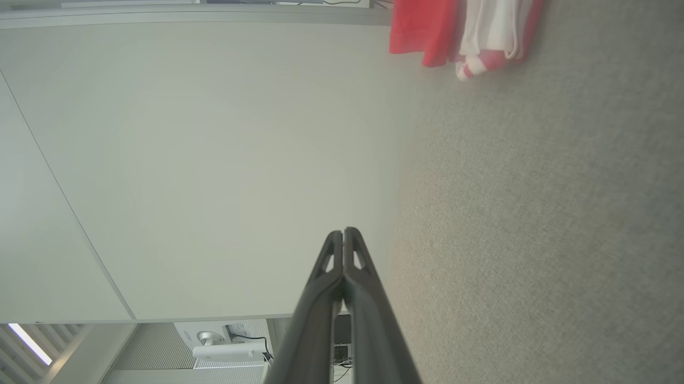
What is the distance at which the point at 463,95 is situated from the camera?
0.22 m

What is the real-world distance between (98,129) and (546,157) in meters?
0.89

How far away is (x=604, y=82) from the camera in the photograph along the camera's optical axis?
0.11m

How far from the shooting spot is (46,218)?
714mm

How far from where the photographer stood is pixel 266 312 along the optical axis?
0.92m

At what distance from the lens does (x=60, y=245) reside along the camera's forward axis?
2.466ft

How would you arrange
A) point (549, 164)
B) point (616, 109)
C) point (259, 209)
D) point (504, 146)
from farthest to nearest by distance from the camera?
point (259, 209) > point (504, 146) > point (549, 164) > point (616, 109)

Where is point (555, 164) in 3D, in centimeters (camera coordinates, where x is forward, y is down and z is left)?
(13.0, -2.5, -10.8)

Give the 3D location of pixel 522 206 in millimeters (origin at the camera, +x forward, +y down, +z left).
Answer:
(153, -4, -106)

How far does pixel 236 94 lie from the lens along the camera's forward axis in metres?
0.63

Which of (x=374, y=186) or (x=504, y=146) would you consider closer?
(x=504, y=146)

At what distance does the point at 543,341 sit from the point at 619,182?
0.09 m

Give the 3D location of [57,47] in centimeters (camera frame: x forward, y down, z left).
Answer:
(55.5, -37.9, 64.2)

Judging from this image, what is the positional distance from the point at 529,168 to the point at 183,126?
0.74 meters

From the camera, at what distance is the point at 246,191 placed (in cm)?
73.4

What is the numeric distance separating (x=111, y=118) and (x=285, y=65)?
0.45m

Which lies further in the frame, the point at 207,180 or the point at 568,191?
the point at 207,180

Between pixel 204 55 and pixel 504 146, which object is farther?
pixel 204 55

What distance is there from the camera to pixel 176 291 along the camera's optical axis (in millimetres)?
862

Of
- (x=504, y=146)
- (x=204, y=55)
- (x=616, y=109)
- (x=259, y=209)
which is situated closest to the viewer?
(x=616, y=109)

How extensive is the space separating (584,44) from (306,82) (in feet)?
1.96

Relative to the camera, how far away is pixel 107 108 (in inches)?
24.41

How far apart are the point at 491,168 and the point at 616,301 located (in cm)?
10.4
